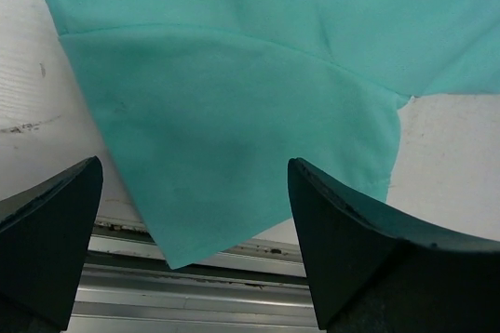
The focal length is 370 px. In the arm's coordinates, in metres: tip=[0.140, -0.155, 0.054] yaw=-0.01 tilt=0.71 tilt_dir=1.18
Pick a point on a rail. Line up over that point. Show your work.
Rail: pixel (192, 294)
Spot straight below the gripper: (176, 138)
Gap right in the picture: about 0.010 m
Gap up in the picture: about -0.100 m
Picture right, in the arm's axes = (cos(yaw), sin(yaw)) = (cos(-0.01), sin(-0.01)) = (1.000, -0.010)
Picture up, in the arm's axes = (-sin(yaw), cos(yaw)) = (0.010, 1.000)
Move = gap right * picture right + gap up * picture up = 0.010 * (1.000, -0.010) + (-0.100) * (0.010, 1.000) = (0.009, -0.100) m
Target = tip + move = (0.140, -0.155) + (0.009, -0.100) = (0.149, -0.255) m
Length of the move = sqrt(0.009^2 + (-0.100)^2) = 0.100 m
Lined up already (within 0.02 m)? 0.100 >= 0.02, so no
